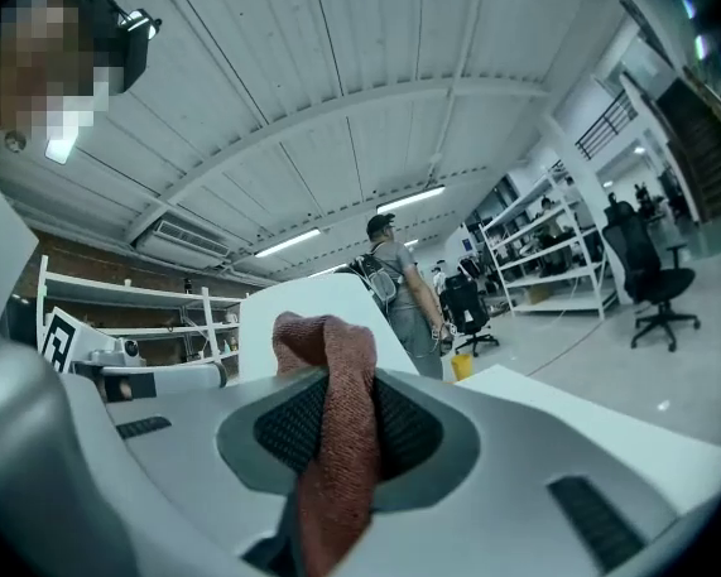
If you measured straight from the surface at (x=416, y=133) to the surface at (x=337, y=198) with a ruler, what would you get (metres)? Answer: approximately 1.54 metres
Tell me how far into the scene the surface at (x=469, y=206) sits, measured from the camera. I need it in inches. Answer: approximately 169 inches
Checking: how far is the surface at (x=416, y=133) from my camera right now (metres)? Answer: approximately 1.93 metres
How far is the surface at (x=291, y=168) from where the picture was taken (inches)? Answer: approximately 78 inches
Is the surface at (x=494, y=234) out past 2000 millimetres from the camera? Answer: yes
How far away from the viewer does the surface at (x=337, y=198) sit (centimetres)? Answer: approximately 291 centimetres
